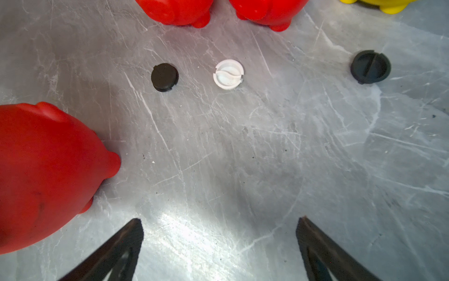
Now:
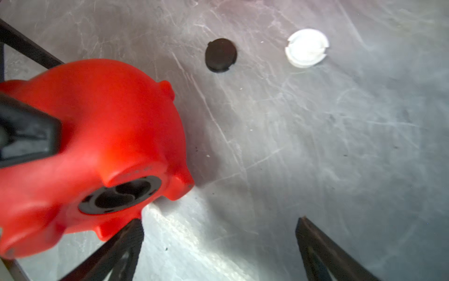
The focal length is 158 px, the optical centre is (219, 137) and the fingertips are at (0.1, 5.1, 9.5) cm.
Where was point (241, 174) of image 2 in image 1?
[178, 176]
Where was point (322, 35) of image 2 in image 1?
[239, 65]
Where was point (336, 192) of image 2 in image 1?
[245, 185]
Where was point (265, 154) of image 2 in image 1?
[197, 159]
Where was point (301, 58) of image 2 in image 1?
[225, 82]
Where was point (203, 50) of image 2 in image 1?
[150, 72]
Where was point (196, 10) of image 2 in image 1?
[146, 35]
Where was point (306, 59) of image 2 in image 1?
[229, 83]
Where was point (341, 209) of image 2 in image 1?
[248, 198]
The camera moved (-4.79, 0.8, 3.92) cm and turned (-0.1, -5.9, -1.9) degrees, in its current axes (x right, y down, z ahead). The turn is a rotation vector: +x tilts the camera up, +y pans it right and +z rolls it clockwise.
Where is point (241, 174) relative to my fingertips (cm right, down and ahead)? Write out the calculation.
In image 1: (178, 176)
Lens distortion: small
Corrected for the turn = (178, 176) rotated by (0.1, 5.9, 1.9) degrees = (194, 174)
Shift in x = 194 - 241 = -47 px
Pixels from centre = 194 - 219 = -25 px
Depth = (focal length * move right - pixels from centre * move ahead) / shift = (158 * (-4.79) - (-25) * 3.92) / (-47) = (-756.82 - (-98)) / (-47) = -658.82 / (-47) = 14.0 cm
Right of the camera ~ 1.9 cm
Down from the camera ~ 3.1 cm
Offset = (right, down, depth) - fingertips = (1.9, 3.1, 14.0) - (0.1, 5.1, 9.5) = (1.8, -2.0, 4.5) cm
If I closed now, would that point be between the fingertips? no
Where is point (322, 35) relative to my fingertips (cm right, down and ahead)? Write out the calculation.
In image 1: (239, 65)
Lens distortion: small
Corrected for the turn = (239, 65) rotated by (0.1, 5.9, 1.9) degrees = (258, 64)
Shift in x = 258 - 322 = -64 px
Pixels from centre = 258 - 219 = 39 px
Depth = (focal length * move right - pixels from centre * move ahead) / shift = (158 * (-4.79) - 39 * 3.92) / (-64) = (-756.82 - 152.88) / (-64) = -909.7 / (-64) = 14.2 cm
Right of the camera ~ 9.3 cm
Down from the camera ~ -8.6 cm
Offset = (right, down, depth) - fingertips = (9.3, -8.6, 14.2) - (0.1, 5.1, 9.5) = (9.2, -13.7, 4.7) cm
If I closed now, would that point be between the fingertips? no
